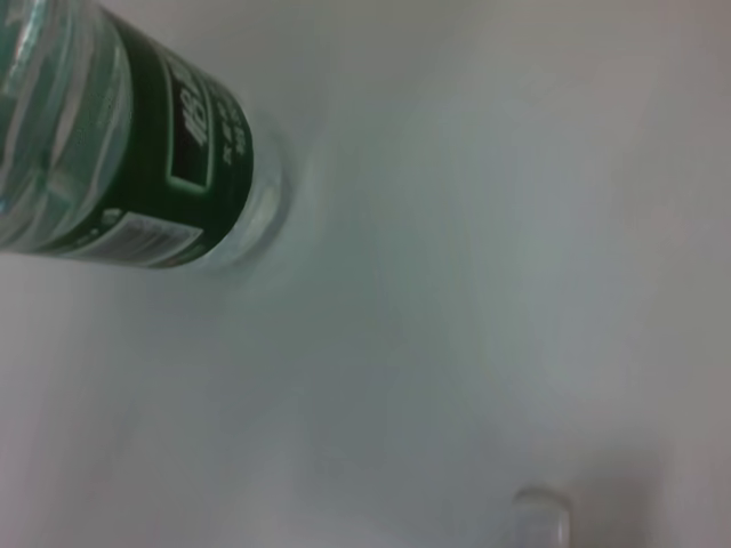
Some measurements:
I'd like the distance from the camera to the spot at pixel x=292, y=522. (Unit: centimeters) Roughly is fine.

about 21 cm

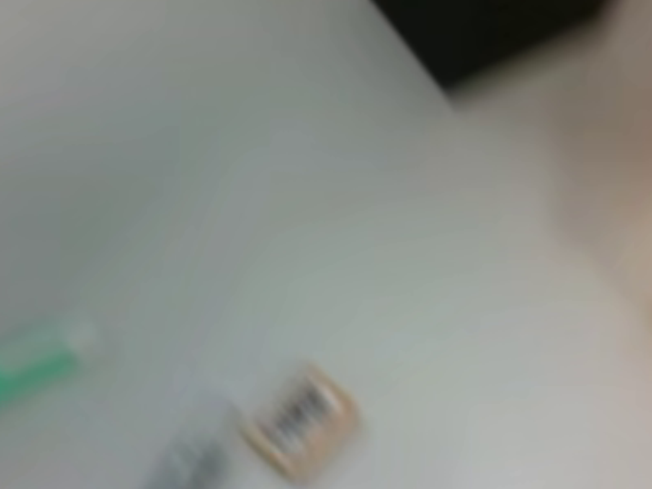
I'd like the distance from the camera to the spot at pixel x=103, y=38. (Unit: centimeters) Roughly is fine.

about 37 cm

